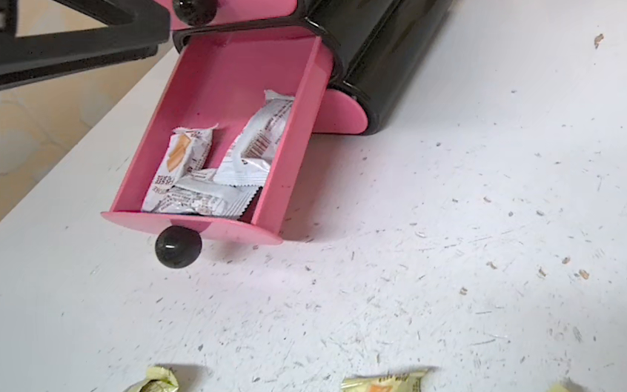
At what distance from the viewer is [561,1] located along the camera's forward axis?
1.483 ft

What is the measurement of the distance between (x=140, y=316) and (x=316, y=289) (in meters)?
0.170

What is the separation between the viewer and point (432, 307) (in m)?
0.326

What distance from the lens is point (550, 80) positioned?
1.291 feet

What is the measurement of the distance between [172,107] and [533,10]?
0.362 metres

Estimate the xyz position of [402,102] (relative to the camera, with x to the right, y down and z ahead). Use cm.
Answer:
(8.9, -8.6, 48.2)

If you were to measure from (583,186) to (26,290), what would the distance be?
1.800ft

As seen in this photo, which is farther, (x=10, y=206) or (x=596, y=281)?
(x=10, y=206)

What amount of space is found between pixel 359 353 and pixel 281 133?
0.557 ft

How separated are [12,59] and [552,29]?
0.404 meters

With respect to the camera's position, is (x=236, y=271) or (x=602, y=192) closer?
(x=602, y=192)

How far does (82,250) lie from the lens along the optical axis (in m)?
0.604

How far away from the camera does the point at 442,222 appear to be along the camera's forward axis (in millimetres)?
363

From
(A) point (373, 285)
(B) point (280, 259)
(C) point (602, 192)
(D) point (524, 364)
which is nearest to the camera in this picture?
(D) point (524, 364)

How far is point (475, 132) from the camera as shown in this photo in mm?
404

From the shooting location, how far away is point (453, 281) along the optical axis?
0.328 meters

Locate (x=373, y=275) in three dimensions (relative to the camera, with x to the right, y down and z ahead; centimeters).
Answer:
(4.6, 5.3, 37.1)

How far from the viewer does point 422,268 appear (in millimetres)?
350

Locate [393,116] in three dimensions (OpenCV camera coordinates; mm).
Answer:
(79, -72, 477)

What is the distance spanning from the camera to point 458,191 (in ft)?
1.227

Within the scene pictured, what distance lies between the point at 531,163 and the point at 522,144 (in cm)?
2.3

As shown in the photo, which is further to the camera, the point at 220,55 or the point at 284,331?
the point at 220,55

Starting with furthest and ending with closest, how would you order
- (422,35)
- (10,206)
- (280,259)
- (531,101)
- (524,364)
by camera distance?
1. (10,206)
2. (422,35)
3. (280,259)
4. (531,101)
5. (524,364)
